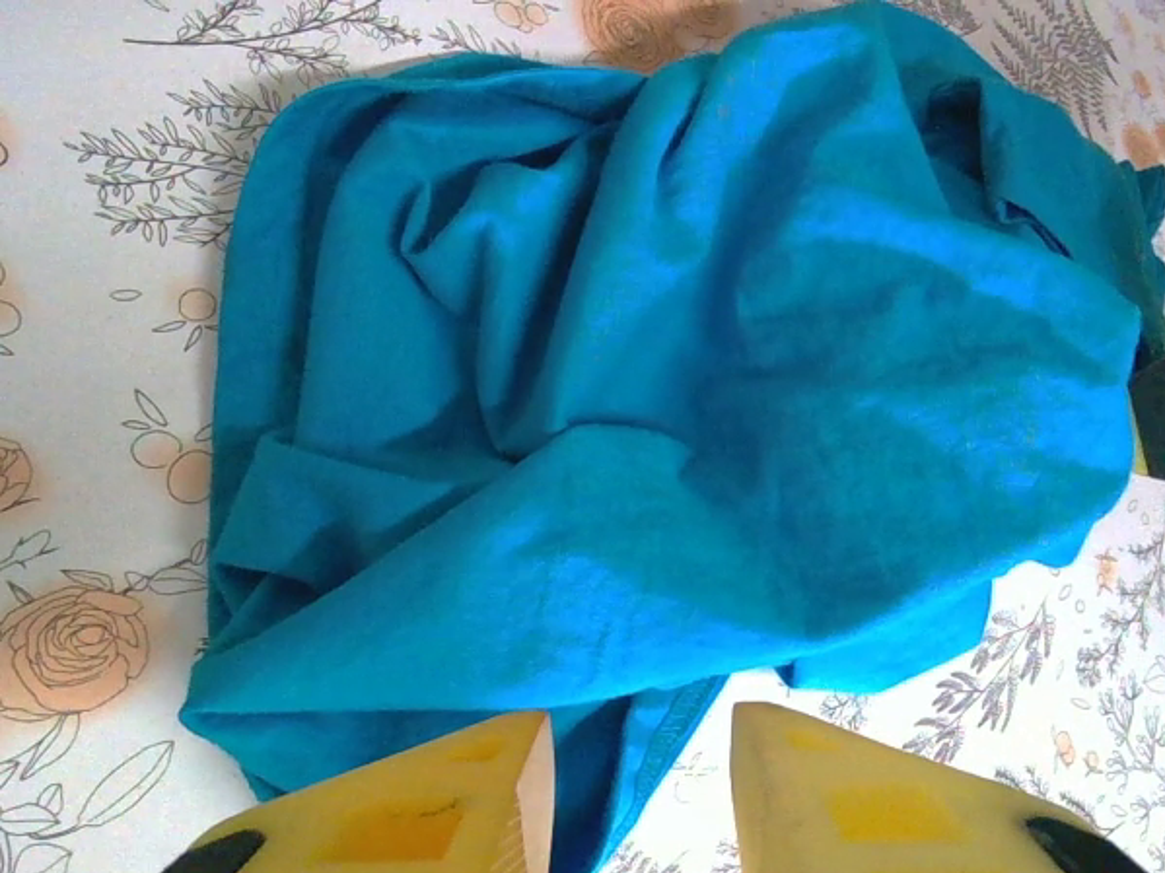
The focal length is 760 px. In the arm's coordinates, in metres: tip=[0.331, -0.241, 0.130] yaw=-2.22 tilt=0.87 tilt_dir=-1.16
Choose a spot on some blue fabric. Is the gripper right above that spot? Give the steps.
Blue fabric: at (633, 387)
Spot straight below the gripper: (455, 722)
Gap right in the image ≈ 0.046 m
Gap up in the image ≈ 0.085 m
Image right, in the arm's axes = (cos(yaw), sin(yaw)) = (cos(-2.22), sin(-2.22)) = (-0.605, -0.797)
Image up, in the arm's axes = (-sin(yaw), cos(yaw)) = (0.797, -0.605)
Move = gap right · image right + gap up · image up = 0.046 · (-0.605, -0.797) + 0.085 · (0.797, -0.605) = (0.040, -0.088) m
New position = tip + move = (0.331, -0.241) + (0.040, -0.088) = (0.371, -0.329) m
Distance to move = √(0.040² + (-0.088)²) = 0.097 m
Lined up (within 0.02 m)? 0.097 ≥ 0.02, so no
